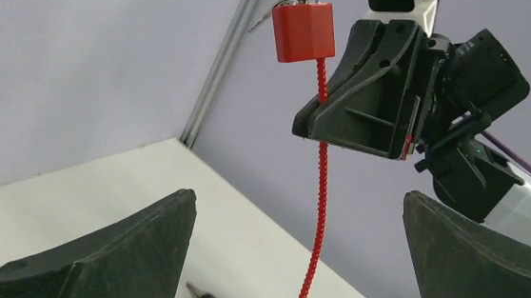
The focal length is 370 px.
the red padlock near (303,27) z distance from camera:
20.5 centimetres.
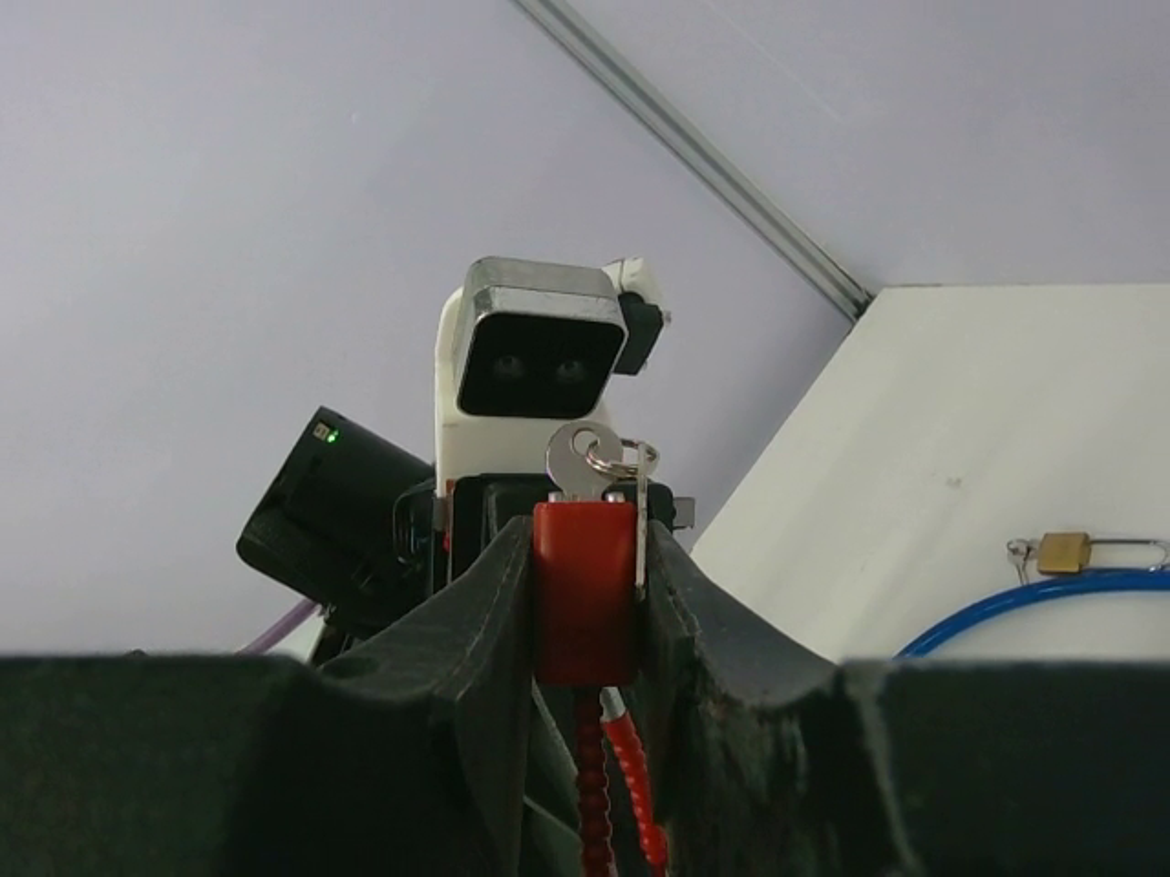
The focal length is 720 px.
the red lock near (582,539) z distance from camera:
12.1 centimetres.
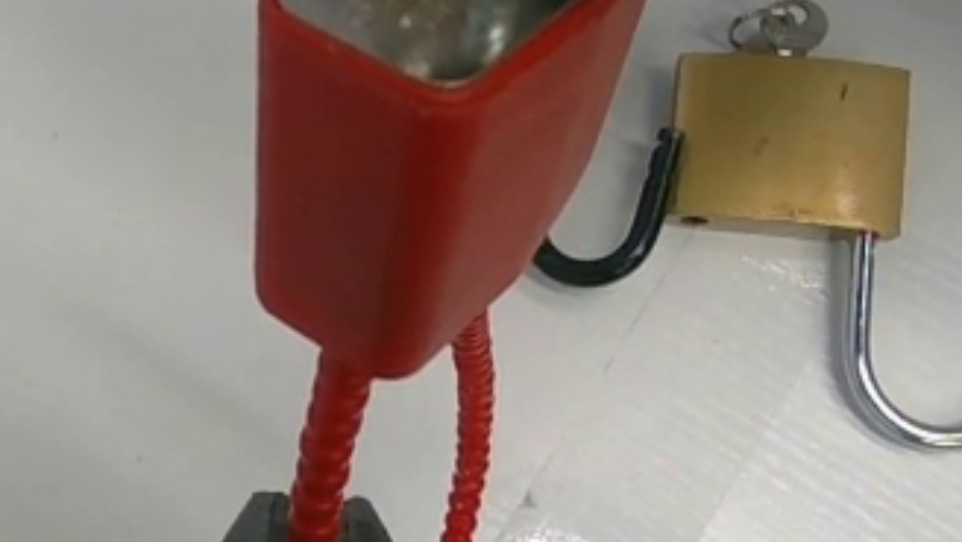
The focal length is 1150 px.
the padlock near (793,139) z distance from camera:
33.0 centimetres.
